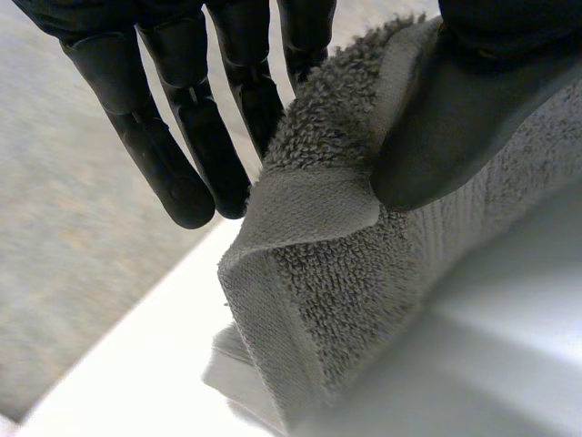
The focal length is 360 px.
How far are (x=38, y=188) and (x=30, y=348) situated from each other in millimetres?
251

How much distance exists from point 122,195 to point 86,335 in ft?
0.79

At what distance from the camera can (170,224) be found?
2.071 feet

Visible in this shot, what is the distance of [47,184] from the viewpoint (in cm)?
55.2

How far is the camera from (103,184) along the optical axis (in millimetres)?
583

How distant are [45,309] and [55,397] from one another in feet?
0.44

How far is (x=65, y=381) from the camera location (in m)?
0.56

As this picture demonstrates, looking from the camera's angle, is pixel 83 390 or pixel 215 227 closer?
pixel 83 390

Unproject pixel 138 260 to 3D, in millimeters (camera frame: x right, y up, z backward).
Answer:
(-264, -68, -613)

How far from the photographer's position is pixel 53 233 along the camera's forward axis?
55.8 centimetres

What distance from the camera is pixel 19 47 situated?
0.53 m

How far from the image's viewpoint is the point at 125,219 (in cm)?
60.1

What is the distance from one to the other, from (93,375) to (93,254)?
0.19 meters

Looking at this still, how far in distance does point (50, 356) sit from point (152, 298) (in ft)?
0.58

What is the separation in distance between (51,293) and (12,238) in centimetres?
10.2

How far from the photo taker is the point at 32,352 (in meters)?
0.56

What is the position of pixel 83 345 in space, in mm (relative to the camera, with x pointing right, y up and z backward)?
(-345, -205, -585)

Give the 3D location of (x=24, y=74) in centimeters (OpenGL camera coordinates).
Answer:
(-40.2, 22.1, -53.1)

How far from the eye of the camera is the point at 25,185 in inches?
21.27
